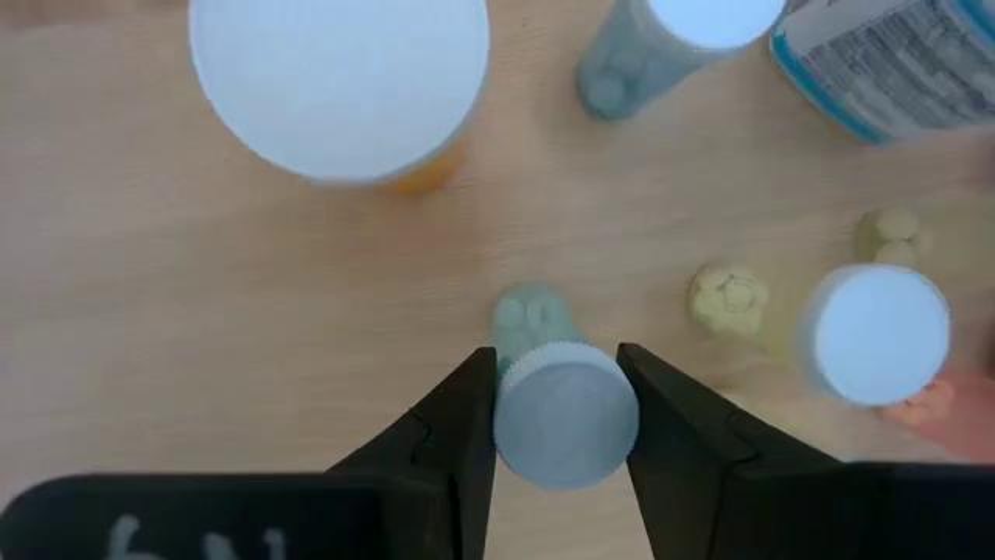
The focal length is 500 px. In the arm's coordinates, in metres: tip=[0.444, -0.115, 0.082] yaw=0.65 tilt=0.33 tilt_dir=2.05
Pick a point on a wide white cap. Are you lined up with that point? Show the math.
Wide white cap: pixel (568, 405)
Where the gripper would land: (551, 369)
Offset right in the picture ≈ -0.001 m
Offset up in the picture ≈ 0.000 m
Picture right, in the arm's axes = (cos(yaw), sin(yaw)) = (cos(0.65), sin(0.65)) = (0.796, 0.605)
Picture up, in the arm's axes = (-sin(yaw), cos(yaw)) = (-0.605, 0.796)
Move = offset right * picture right + offset up * picture up = -0.001 * (0.796, 0.605) + 0.000 * (-0.605, 0.796) = (-0.001, -0.001) m
Target = tip + move = (0.444, -0.115) + (-0.001, -0.001) = (0.443, -0.116) m
Distance to move = sqrt((-0.001)^2 + (-0.001)^2) = 0.001 m
Lined up (within 0.02 m)? 0.001 < 0.02, so yes
